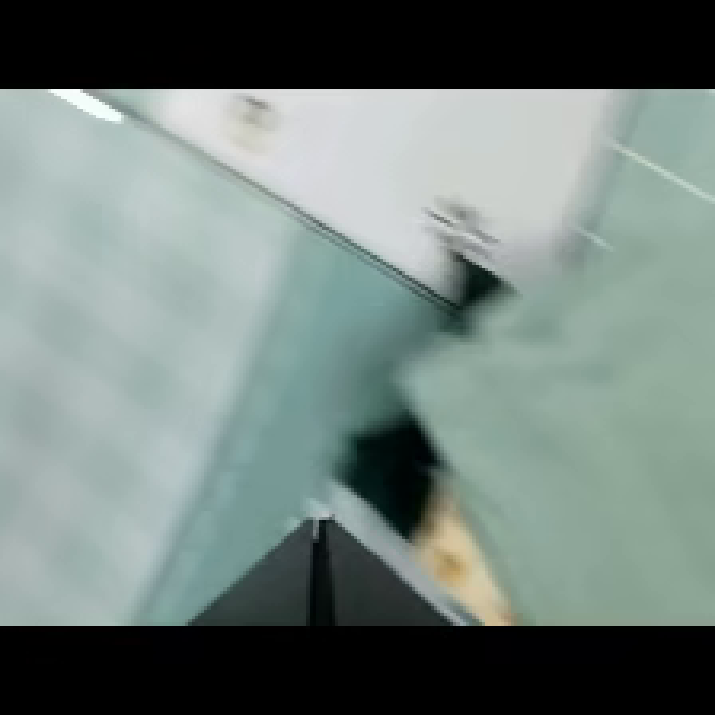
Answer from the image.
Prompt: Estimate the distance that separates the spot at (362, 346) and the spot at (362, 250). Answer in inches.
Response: 2.7 in

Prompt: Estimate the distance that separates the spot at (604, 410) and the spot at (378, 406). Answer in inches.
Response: 5.7 in

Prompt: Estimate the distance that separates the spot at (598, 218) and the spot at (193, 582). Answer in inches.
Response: 15.1 in

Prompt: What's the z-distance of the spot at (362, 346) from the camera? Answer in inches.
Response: 20.2 in

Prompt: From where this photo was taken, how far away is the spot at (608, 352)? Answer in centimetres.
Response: 44.6 cm

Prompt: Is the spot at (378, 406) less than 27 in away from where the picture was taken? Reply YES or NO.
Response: YES

